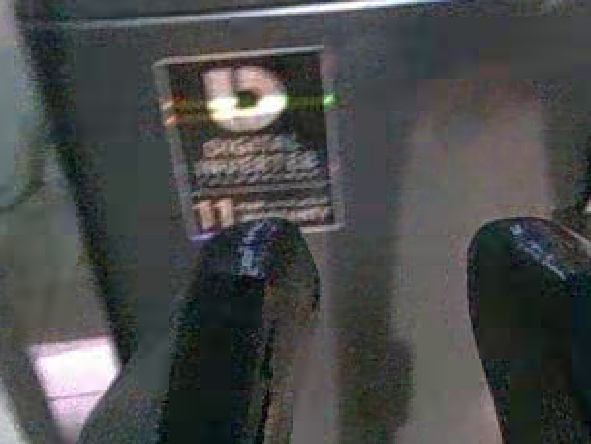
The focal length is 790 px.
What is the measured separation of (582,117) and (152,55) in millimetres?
136

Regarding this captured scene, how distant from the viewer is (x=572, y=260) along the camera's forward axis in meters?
0.083

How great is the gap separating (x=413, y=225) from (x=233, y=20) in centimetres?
9.2

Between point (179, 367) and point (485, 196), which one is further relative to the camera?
point (485, 196)

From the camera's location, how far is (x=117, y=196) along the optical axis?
0.259m

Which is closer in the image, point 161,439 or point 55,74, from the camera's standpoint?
point 161,439

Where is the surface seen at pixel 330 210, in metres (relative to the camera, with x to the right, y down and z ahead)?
(0.012, -0.004, 0.264)

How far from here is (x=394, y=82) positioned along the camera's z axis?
239mm

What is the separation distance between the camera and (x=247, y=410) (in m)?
0.066

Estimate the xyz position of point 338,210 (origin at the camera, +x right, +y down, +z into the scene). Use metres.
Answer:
(0.014, -0.004, 0.264)

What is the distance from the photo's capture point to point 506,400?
3.75 inches

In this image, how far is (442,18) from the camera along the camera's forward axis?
0.229m

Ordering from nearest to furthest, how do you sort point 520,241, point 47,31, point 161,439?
point 161,439 → point 520,241 → point 47,31

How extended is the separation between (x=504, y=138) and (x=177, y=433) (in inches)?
8.09

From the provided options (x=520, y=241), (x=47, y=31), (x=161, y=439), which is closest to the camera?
(x=161, y=439)

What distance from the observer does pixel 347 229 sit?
268 millimetres

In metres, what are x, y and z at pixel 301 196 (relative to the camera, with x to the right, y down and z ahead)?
(0.002, -0.009, 0.261)

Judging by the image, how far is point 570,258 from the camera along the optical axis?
0.273 ft

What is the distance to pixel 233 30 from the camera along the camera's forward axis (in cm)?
23.2

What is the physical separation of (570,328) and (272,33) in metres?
0.176

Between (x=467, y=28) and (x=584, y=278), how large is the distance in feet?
0.547
